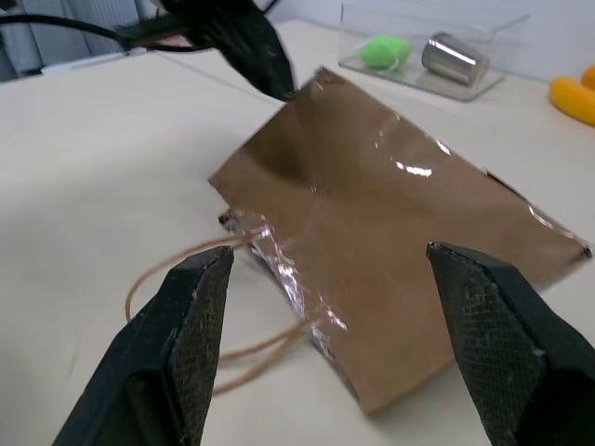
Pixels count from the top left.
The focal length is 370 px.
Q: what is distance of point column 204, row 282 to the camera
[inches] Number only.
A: 3.0
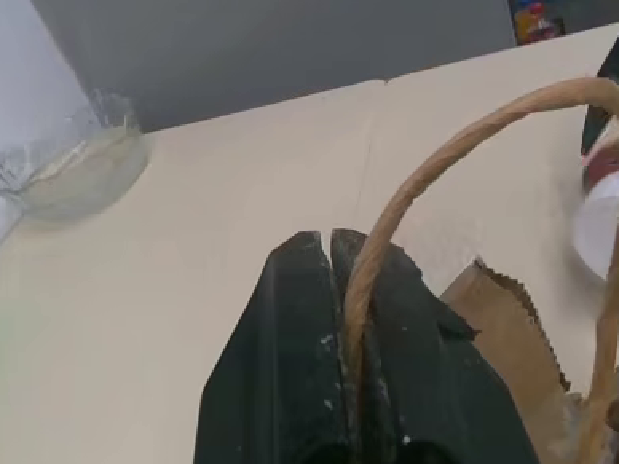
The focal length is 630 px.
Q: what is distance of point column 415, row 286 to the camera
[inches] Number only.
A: 2.9
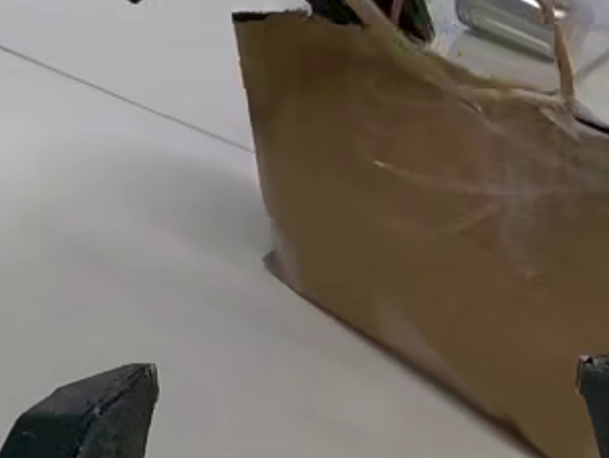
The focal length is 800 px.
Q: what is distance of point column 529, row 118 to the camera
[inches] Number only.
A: 9.4
